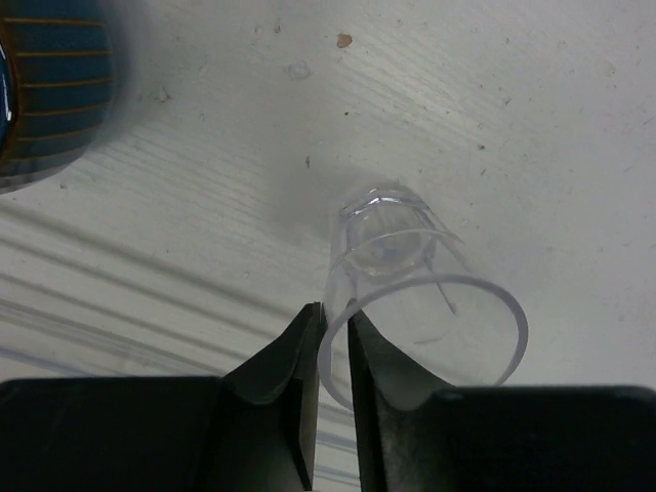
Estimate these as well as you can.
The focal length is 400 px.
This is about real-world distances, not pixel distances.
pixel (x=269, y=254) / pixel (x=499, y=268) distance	11 cm
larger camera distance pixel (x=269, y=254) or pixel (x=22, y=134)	Pixel (x=269, y=254)
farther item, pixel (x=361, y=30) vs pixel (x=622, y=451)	Pixel (x=361, y=30)
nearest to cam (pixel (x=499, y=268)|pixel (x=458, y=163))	Pixel (x=458, y=163)
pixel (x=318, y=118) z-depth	16 cm
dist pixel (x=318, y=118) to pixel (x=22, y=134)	9 cm
